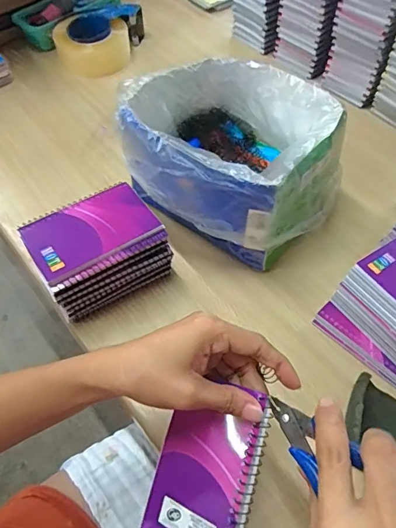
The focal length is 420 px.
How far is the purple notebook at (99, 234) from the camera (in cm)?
43.8
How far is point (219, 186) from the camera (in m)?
0.44
